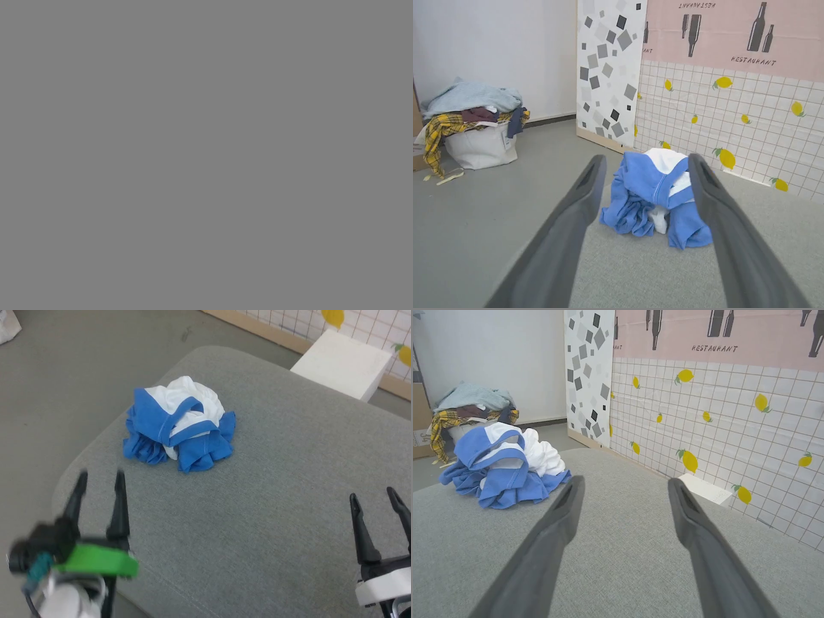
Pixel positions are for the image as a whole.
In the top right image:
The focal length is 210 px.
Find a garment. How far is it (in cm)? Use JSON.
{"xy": [657, 201], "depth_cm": 30.7}
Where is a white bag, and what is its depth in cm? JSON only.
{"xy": [479, 145], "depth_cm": 106.2}
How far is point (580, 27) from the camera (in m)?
1.304
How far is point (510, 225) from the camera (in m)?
0.810
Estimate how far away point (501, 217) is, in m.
0.841
